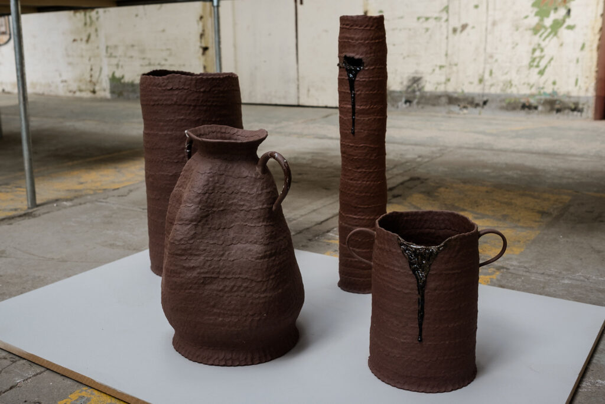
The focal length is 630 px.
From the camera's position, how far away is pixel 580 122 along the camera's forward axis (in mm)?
6504

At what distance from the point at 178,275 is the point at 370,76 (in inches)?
37.0

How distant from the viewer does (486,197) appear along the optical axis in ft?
12.3

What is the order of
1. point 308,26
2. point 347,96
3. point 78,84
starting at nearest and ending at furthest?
point 347,96 < point 308,26 < point 78,84

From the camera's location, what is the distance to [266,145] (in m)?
5.64

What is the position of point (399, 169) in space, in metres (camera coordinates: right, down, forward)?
(0.71, -0.24, 4.59)

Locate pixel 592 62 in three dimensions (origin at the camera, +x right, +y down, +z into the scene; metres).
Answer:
(2.98, -1.43, 6.48)

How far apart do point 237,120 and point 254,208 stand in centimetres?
77

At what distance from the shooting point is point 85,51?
396 inches

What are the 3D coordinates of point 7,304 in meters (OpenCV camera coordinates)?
(-1.03, 0.36, 2.21)

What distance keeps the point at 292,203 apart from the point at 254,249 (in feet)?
6.58

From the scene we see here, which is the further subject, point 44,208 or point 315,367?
point 44,208

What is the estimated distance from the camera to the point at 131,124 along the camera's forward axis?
709cm

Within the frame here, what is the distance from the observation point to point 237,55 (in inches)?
343

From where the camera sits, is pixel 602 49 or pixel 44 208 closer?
pixel 44 208

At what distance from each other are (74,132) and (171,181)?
4585 millimetres

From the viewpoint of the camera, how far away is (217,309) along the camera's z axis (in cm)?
175

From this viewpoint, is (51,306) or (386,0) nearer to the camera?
(51,306)

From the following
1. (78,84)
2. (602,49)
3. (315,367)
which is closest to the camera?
(315,367)

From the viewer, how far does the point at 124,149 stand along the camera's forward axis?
561cm

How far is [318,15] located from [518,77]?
2.58 m

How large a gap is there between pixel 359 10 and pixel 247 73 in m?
1.85

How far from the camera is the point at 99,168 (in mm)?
4820
